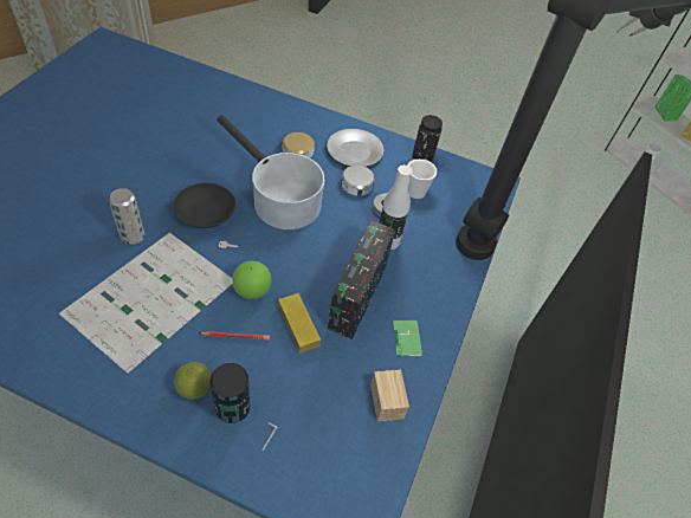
Which of these two is further from the camera: the bowl seen at <204, 205>, the box seen at <360, 279>? The bowl.
Estimate how far from the lens the cup seen at <420, 172> is. 1.50 m.
How far does the camera sit from the spot at pixel <110, 338>? 1.16 m.
Nearer to camera: the jar seen at <427, 138>, or the spot at pixel <542, 66>? The spot at pixel <542, 66>.
In this picture, how far from the camera is the spot at pixel <58, 408>? 1.06 m.
Would the spot at pixel <302, 159> be more than 2 m from the camera in this shot? Answer yes or no. No.
